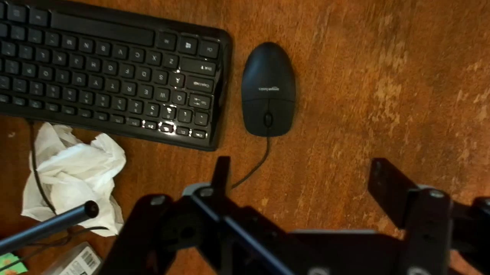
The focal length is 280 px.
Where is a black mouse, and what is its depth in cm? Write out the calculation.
Location: (268, 80)
Opposite edges: (268, 42), (268, 136)
Apparent size = 136 - 42 = 94 px
Actual size ≈ 10.4 cm
Depth = focal length * actual size / apparent size = 280 * 10.4 / 94 = 31.0 cm
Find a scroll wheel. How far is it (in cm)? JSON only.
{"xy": [268, 117], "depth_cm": 31.3}
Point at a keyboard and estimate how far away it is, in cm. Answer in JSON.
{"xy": [111, 71], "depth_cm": 31.1}
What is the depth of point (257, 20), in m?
0.314
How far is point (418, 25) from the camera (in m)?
0.310
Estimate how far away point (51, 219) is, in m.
0.325
